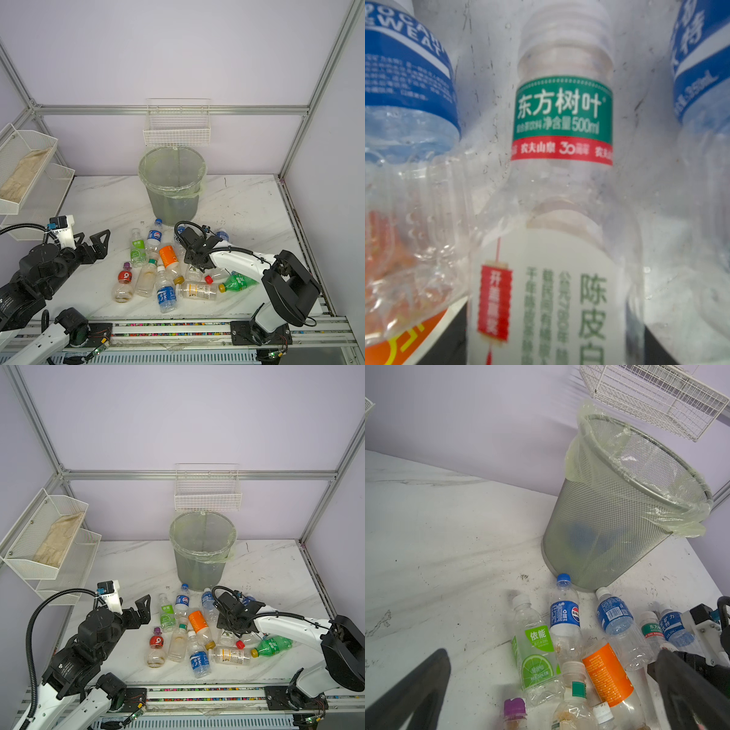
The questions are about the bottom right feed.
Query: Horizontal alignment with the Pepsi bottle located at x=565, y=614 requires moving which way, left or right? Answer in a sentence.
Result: Relative to the end effector, the Pepsi bottle located at x=565, y=614 falls on the right.
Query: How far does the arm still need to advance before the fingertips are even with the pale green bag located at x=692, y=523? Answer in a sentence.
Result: Projected onto the approach axis, the distance from the fingertips to the pale green bag located at x=692, y=523 comes to 0.230 m.
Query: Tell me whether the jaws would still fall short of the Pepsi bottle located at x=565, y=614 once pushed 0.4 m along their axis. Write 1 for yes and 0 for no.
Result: 0
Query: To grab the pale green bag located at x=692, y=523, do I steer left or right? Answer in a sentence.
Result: Measured against the claw, the pale green bag located at x=692, y=523 lies right.
